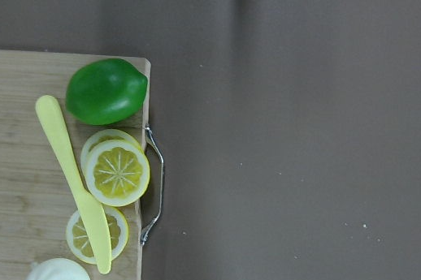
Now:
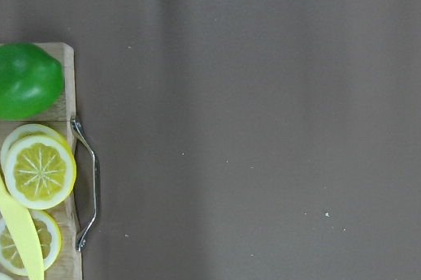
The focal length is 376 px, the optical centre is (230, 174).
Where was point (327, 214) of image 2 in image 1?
[364, 226]
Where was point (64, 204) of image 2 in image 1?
[134, 202]
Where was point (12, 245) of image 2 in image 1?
[84, 236]
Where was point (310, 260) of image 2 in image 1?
[346, 265]
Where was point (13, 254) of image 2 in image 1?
[84, 244]
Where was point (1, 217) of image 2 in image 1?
[76, 210]
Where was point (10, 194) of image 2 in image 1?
[88, 190]
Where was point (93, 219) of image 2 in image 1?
[157, 217]
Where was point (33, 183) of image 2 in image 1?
[111, 183]
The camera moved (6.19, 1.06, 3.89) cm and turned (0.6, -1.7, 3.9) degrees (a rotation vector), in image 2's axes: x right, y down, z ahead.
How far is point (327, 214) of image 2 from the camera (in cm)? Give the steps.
Same point in image 1: (364, 226)
Lens distortion: small
With the camera's turn undone = (364, 226) rotated by (-0.6, 1.7, -3.9) degrees = (380, 221)
Disparity in x = 380 - 327 = 53 px
Pixels from centre = 380 - 230 = 150 px
Depth = (focal length * move right - pixels from centre * move ahead) / disparity = (376 * 6.19 - 150 * 3.89) / 53 = (2327.44 - 583.5) / 53 = 1743.94 / 53 = 32.9 cm
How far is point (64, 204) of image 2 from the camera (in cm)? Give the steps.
Same point in image 1: (134, 202)
Lens distortion: small
With the camera's turn undone = (134, 202) rotated by (-0.6, 1.7, -3.9) degrees = (148, 212)
Disparity in x = 148 - 64 = 84 px
Pixels from centre = 148 - 230 = -82 px
Depth = (focal length * move right - pixels from centre * move ahead) / disparity = (376 * 6.19 - (-82) * 3.89) / 84 = (2327.44 - (-318.98)) / 84 = 2646.42 / 84 = 31.5 cm
